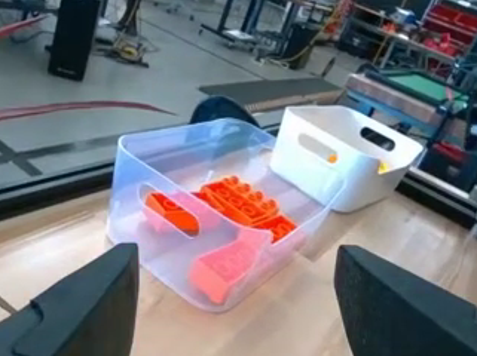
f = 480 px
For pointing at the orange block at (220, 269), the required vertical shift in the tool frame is down.
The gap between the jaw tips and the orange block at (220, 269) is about 224 millimetres.
